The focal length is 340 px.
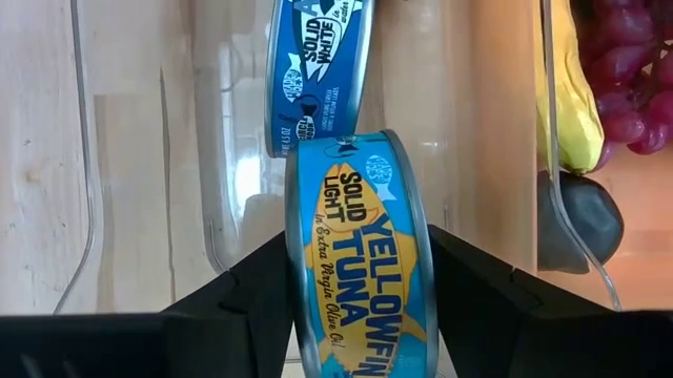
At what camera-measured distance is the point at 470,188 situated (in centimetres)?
20.4

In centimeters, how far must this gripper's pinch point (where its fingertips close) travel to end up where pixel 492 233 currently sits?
10.8

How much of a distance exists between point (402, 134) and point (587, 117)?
0.298 feet

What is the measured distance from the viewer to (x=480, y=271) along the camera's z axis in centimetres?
7.3

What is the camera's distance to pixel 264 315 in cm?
6.8

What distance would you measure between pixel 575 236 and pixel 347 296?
13.5 centimetres

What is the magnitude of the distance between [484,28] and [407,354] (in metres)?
0.181

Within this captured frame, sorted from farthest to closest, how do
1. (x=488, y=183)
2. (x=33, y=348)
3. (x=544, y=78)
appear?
(x=488, y=183)
(x=544, y=78)
(x=33, y=348)

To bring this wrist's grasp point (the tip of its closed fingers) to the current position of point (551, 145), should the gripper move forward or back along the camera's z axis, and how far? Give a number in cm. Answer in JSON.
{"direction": "forward", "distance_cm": 4.3}

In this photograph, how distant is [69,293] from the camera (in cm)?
20.0

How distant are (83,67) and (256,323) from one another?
21.2 cm

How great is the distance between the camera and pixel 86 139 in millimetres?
199

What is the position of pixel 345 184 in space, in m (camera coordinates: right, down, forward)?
(0.003, -0.001, 0.085)

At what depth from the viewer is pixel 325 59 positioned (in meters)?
0.113

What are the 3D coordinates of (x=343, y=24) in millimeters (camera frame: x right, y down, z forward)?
(3, -54, 113)

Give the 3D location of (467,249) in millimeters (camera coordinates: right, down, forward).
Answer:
(34, 16, 86)

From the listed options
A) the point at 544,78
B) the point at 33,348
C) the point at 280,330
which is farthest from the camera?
the point at 544,78

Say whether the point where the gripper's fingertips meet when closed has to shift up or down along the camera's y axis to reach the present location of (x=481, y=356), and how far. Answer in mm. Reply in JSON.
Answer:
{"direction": "down", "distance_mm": 17}

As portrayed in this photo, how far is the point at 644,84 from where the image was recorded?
0.555 feet

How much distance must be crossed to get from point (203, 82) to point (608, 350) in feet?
0.690

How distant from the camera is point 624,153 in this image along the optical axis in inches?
8.12

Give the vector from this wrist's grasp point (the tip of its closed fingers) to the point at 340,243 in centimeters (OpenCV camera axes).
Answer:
(-0.9, -0.5, -2.9)

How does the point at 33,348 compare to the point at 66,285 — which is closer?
the point at 33,348

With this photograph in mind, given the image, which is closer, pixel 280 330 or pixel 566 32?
pixel 280 330

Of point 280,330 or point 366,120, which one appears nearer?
point 280,330

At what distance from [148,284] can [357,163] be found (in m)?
0.174

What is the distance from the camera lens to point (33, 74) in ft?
0.647
